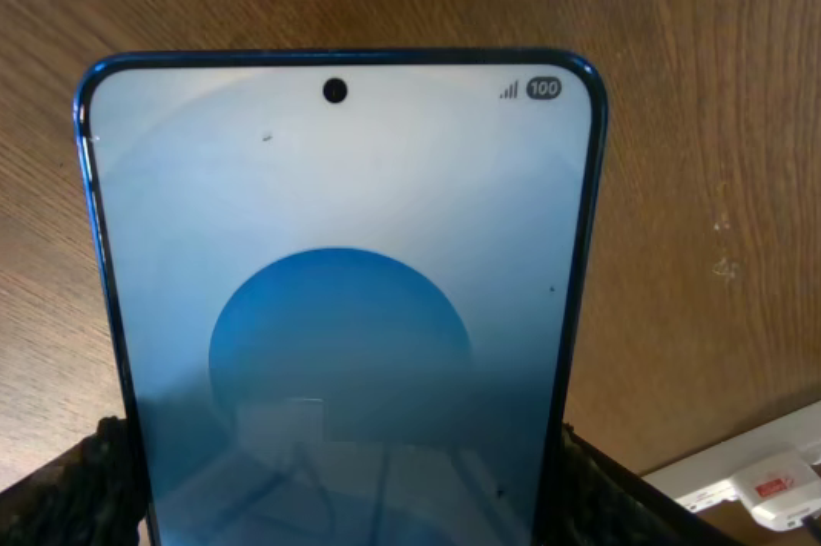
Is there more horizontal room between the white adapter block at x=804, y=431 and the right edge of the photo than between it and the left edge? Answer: no
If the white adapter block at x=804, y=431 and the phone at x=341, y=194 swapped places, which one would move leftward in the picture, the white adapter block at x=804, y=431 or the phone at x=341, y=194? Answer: the white adapter block
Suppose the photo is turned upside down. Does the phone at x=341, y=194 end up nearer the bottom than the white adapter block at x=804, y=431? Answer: yes
